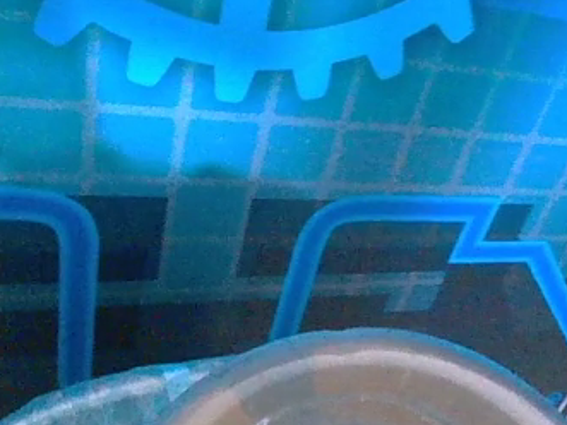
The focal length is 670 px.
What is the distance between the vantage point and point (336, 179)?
0.336 metres

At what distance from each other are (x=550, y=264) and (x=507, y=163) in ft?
0.348

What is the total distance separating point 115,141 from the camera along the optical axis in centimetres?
29.3

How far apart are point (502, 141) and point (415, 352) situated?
0.300 metres

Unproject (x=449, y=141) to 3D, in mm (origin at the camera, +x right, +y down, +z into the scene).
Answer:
(86, -37, 340)

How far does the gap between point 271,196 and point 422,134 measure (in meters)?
0.082

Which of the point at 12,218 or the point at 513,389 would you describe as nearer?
the point at 513,389

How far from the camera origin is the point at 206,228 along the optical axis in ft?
1.098

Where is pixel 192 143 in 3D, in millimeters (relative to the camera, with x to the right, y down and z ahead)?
(-39, -31, 303)

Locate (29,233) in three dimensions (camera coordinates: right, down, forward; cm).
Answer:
(-11.2, 1.0, 31.0)

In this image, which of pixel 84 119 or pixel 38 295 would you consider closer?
pixel 84 119

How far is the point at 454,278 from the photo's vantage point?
1.344ft

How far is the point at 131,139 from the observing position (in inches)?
11.57

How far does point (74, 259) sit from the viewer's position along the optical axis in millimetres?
325

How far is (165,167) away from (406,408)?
0.248 meters

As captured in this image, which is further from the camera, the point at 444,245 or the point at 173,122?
the point at 444,245

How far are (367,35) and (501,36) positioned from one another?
0.068 metres

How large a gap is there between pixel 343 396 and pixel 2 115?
0.784ft

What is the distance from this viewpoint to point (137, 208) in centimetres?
31.7

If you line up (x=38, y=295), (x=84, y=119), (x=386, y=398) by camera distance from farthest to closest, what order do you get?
(x=38, y=295) → (x=84, y=119) → (x=386, y=398)

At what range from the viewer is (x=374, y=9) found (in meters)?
0.284

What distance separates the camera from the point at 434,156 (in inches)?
13.55

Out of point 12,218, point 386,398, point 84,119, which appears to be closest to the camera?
point 386,398
